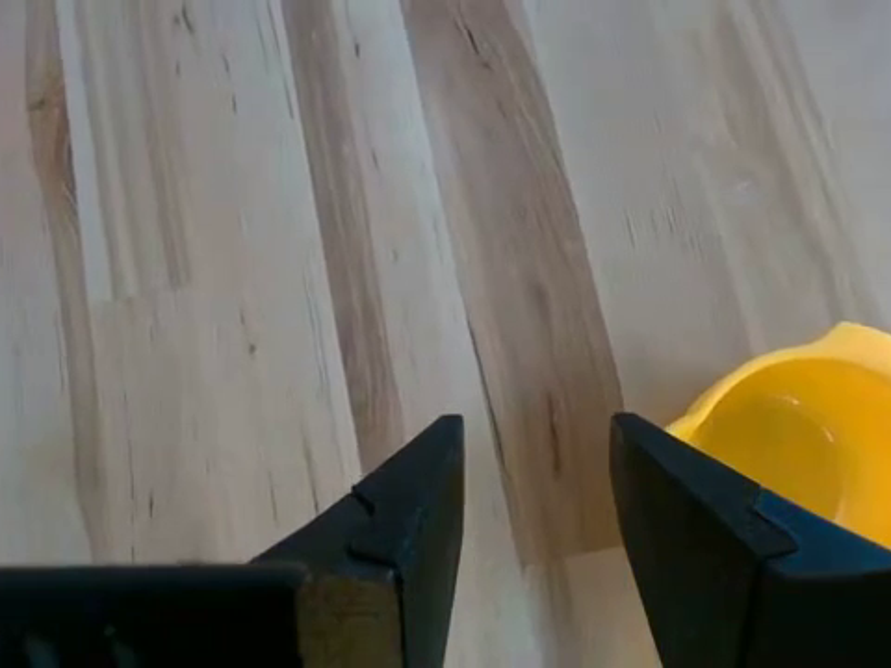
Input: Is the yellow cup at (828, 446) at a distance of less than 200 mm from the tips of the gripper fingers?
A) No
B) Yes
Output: B) Yes
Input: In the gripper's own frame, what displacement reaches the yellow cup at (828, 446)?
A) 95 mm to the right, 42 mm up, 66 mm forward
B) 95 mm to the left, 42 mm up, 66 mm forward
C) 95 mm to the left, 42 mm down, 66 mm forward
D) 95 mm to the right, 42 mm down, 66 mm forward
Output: D) 95 mm to the right, 42 mm down, 66 mm forward
